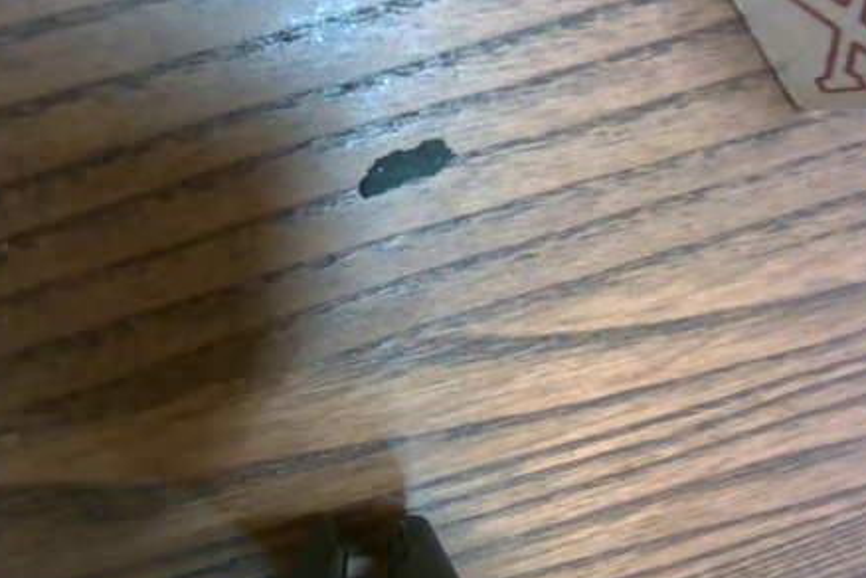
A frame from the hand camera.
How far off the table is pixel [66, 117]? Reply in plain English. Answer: It's 0.0 centimetres up.
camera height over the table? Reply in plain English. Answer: It's 8.3 centimetres up.
